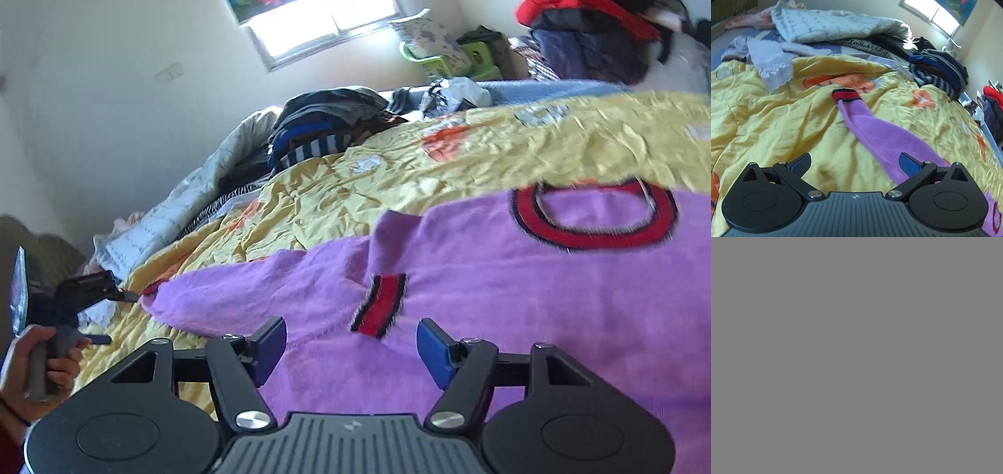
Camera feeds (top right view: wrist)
Prompt: Depth check: which is nearer the camera, the red cuff at pixel [847, 96] or the pale blanket at pixel [829, 25]?
Response: red cuff

Prompt: What is the Euclidean distance between the pale blanket at pixel [829, 25] and the red cuff at pixel [847, 96]? Give it in centimeters. Number only.
Response: 43.9

Prompt: What depth would a depth sensor at the camera report for the surface at [958, 109]? Give it in centimeters. Number only.
Response: 44.8

Prompt: Give me the direct distance from the surface at [958, 109] to the surface at [898, 131]. Give it in centimeters. Number only.
Response: 42.6

